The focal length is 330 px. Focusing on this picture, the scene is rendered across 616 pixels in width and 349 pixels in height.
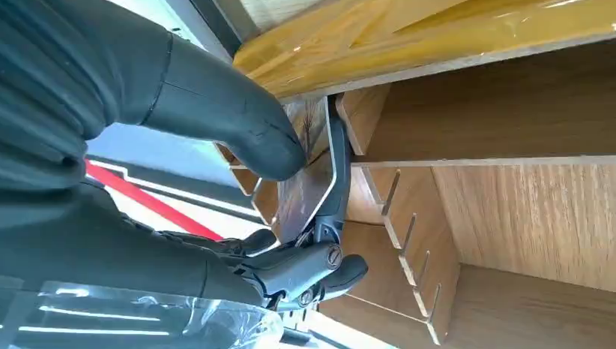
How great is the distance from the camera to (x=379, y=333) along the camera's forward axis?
231 millimetres

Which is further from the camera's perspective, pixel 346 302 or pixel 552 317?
pixel 346 302

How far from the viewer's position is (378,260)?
0.782 ft

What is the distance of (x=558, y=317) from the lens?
0.610ft

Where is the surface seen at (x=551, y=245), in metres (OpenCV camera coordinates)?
(0.135, 0.040, 0.176)

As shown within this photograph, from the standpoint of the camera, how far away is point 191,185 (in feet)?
11.15

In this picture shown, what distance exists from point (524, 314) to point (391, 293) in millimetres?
80

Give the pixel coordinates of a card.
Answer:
(303,187)

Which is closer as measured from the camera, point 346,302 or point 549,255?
point 549,255

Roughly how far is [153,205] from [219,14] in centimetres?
79.0

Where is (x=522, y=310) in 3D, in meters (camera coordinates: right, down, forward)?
(0.133, 0.084, 0.196)

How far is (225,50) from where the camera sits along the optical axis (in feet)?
0.65

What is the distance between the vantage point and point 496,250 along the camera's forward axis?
0.20 meters

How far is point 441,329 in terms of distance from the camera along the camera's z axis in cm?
19.9

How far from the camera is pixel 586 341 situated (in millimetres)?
175

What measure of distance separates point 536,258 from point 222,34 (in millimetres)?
231

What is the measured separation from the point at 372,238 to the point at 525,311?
10.6 cm
